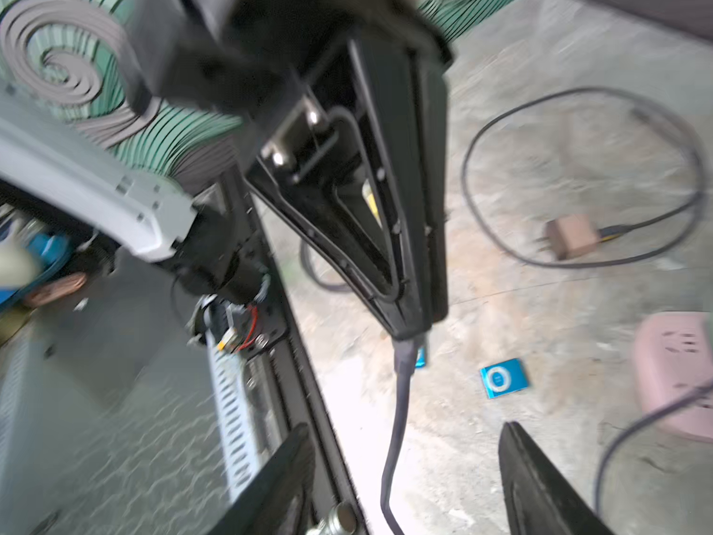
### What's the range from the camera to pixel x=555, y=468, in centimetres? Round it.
7 cm.

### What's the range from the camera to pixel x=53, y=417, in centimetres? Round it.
53 cm.

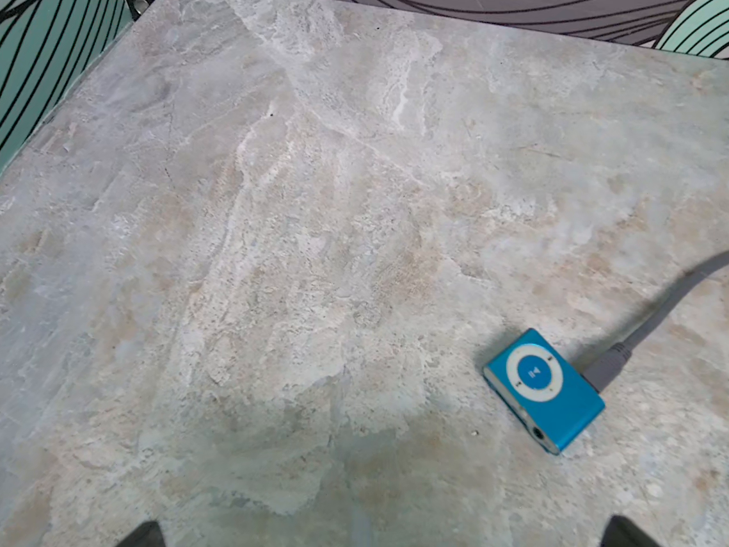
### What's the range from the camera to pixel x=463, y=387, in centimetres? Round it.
18 cm.

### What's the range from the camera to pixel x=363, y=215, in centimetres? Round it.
24 cm.

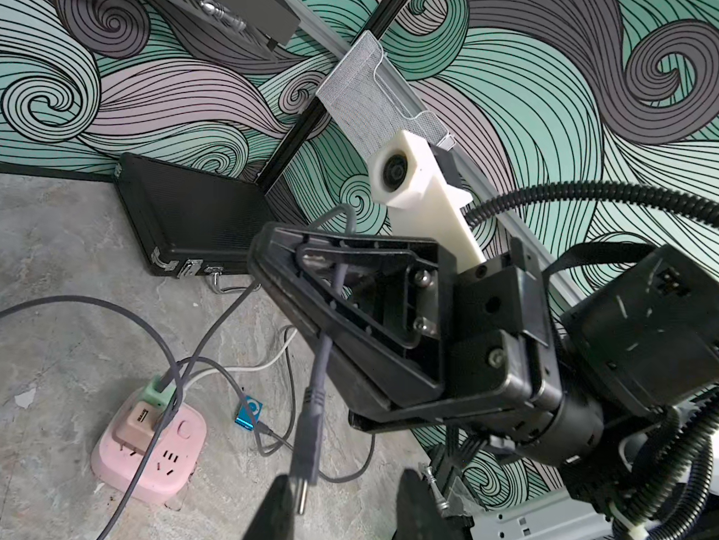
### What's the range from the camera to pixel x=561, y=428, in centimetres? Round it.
17 cm.

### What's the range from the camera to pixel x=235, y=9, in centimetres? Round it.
41 cm.

